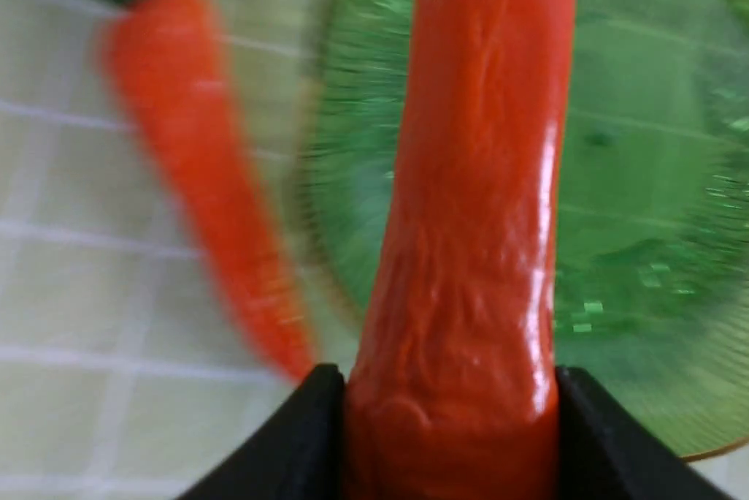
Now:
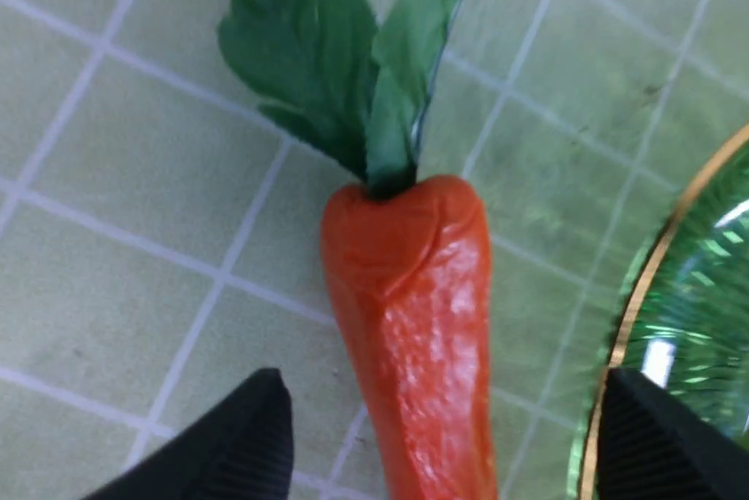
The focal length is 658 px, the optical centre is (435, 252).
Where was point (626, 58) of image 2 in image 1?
out of view
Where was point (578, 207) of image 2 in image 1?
[271, 0]
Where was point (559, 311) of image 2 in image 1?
[279, 82]
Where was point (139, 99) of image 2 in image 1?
out of view
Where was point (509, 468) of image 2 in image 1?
[271, 207]
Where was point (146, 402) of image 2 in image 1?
out of view
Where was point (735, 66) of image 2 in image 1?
out of view
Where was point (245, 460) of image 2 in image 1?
on the gripper
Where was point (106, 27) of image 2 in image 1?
out of view
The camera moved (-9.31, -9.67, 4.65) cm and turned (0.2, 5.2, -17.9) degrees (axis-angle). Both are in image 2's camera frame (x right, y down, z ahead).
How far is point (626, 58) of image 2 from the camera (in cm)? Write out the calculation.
In image 1: out of view, so can't triangulate
Estimated depth: about 20.1 cm
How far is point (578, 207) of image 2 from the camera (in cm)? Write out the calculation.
In image 1: (271, 0)
Lens distortion: small
Without the rotation = (271, 0) rotated by (-0.2, -5.2, 17.9) degrees = (295, -51)
Parallax in x = 295 - 578 = -283 px
Pixels from centre = 295 - 435 = -140 px
Depth = (focal length * move right - pixels from centre * move ahead) / parallax = (658 * (-9.31) - (-140) * 4.65) / (-283) = (-6125.98 - (-651)) / (-283) = -5474.98 / (-283) = 19.3 cm
